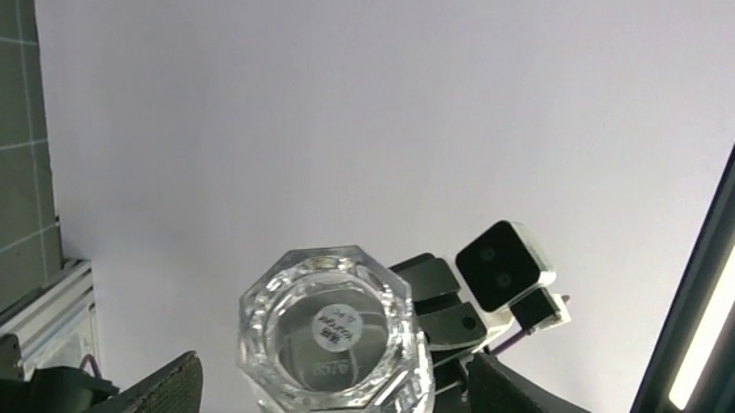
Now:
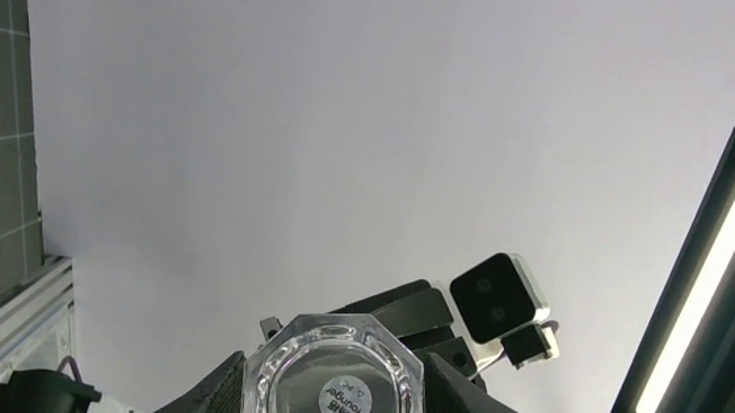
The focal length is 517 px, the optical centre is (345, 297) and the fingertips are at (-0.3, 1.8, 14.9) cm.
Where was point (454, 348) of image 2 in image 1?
[462, 312]
